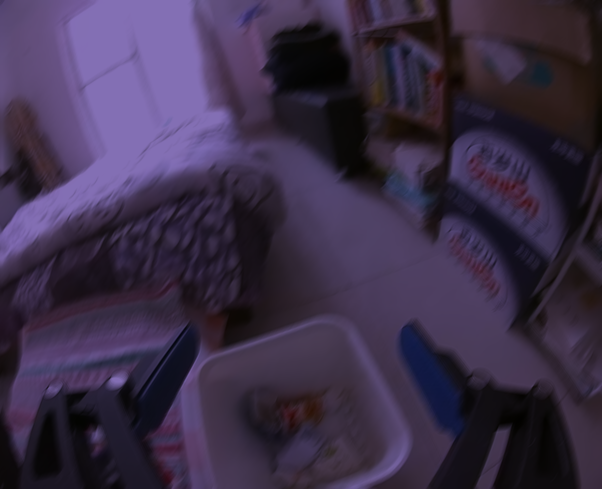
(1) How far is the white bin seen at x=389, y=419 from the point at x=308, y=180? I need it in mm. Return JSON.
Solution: {"result_mm": 1136}
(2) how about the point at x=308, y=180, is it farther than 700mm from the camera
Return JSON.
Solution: {"result": true}
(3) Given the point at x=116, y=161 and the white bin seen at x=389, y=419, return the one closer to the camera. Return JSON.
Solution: {"result": "white bin seen at x=389, y=419"}
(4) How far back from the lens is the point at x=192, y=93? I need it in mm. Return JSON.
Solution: {"result_mm": 1978}
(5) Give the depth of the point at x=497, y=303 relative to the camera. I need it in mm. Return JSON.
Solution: {"result_mm": 514}
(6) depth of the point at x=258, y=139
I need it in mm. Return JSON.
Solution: {"result_mm": 2010}
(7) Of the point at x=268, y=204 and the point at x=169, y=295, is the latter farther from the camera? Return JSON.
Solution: {"result": false}
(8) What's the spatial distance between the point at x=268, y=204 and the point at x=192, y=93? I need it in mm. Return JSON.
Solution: {"result_mm": 2130}
